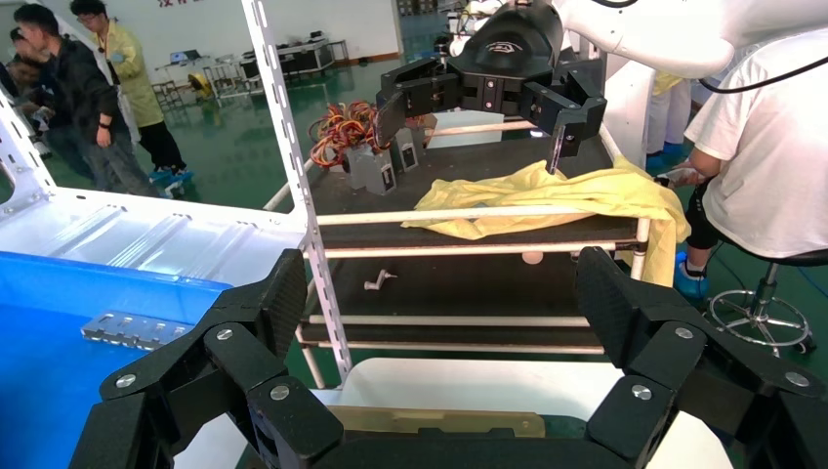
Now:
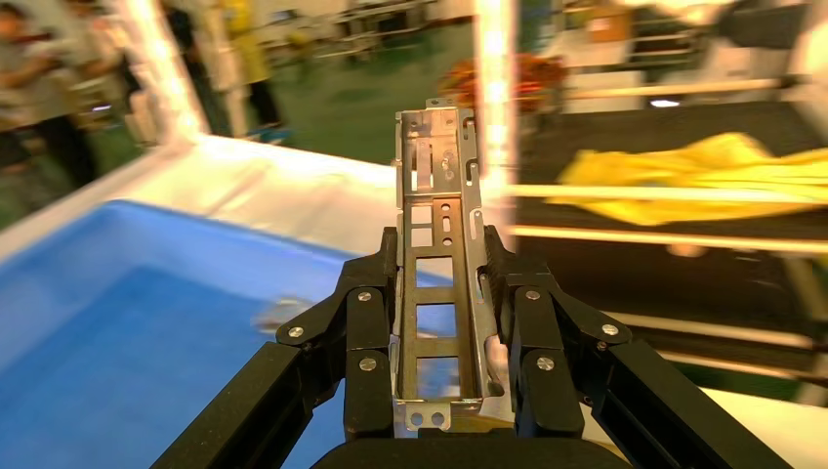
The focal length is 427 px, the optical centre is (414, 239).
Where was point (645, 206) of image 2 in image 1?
[474, 224]
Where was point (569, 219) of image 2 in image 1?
[419, 239]
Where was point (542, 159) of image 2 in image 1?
[399, 189]
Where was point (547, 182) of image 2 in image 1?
[400, 208]
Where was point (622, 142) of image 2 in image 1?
[470, 171]
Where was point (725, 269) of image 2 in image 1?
[562, 270]
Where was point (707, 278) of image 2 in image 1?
[547, 280]
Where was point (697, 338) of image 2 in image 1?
[539, 330]
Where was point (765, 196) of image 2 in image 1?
[556, 210]
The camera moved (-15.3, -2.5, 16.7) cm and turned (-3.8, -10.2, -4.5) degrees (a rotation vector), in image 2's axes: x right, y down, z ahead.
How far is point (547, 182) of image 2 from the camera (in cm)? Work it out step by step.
Same point in image 1: (400, 208)
Lens distortion: small
Corrected for the turn = (400, 208) rotated by (3.8, 10.2, 4.5) degrees = (480, 181)
Parallax in x = 480 - 547 = -67 px
Pixels from centre = 480 - 414 = 66 px
Depth = (focal length · move right - pixels from centre · move ahead) / parallax = (427 · (-15.3) - 66 · 16.7) / (-67) = (-6533.1 - 1102.2) / (-67) = -7635.3 / (-67) = 114.0 cm
